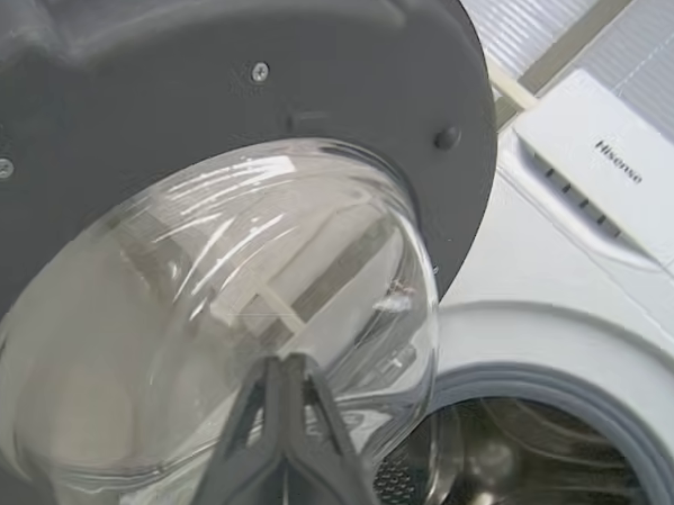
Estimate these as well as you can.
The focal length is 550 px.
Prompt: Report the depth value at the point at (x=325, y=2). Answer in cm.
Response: Roughly 19.2 cm from the viewpoint.

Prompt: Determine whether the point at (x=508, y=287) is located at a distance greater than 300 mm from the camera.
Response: yes

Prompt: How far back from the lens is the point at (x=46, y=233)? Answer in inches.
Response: About 6.8 in from the camera.

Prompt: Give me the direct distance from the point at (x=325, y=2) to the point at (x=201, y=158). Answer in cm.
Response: Best guess: 6.9 cm.

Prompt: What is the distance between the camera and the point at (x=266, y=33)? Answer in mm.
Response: Its depth is about 182 mm.

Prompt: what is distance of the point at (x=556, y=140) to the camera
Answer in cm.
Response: Its depth is about 50.5 cm.

